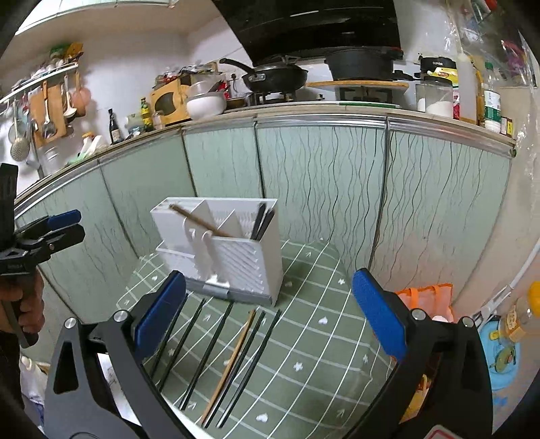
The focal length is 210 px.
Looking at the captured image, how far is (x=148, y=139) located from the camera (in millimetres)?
781

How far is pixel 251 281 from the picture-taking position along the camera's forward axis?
1.096ft

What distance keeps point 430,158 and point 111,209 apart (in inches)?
45.03

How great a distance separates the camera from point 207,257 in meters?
0.343

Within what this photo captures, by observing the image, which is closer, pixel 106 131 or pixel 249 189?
pixel 249 189

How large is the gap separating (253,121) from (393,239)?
0.638 meters

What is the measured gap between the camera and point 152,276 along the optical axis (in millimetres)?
453

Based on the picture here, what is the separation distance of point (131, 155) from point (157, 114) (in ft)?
1.904

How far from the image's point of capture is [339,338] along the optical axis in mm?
287

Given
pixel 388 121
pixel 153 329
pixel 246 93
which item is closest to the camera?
pixel 153 329

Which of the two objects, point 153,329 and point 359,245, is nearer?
point 153,329

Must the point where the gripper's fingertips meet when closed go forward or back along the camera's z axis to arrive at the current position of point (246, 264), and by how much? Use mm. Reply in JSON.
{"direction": "forward", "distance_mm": 185}

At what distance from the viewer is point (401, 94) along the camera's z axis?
0.736m

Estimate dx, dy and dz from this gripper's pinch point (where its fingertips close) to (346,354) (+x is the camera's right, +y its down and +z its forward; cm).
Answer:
(12.3, 18.1, 12.7)

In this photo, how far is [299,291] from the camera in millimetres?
392

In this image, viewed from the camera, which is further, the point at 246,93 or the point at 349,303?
the point at 246,93

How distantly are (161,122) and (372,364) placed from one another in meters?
1.519

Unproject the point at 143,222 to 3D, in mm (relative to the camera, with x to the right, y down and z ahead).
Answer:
(-582, 33, 844)

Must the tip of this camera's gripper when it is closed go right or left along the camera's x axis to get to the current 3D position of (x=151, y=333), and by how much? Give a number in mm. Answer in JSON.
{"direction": "left", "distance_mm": 50}

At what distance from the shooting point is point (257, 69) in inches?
28.97

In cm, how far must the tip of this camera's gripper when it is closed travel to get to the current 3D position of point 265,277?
19.7

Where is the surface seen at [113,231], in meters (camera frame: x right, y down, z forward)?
(-0.669, 0.067, 0.713)

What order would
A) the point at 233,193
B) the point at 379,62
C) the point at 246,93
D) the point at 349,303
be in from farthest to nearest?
1. the point at 246,93
2. the point at 233,193
3. the point at 379,62
4. the point at 349,303

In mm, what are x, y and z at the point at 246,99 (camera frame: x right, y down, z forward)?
(-123, -648, 1031)

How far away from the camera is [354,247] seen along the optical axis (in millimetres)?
711

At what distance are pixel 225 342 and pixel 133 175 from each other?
793 millimetres

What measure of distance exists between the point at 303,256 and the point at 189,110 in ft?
2.648
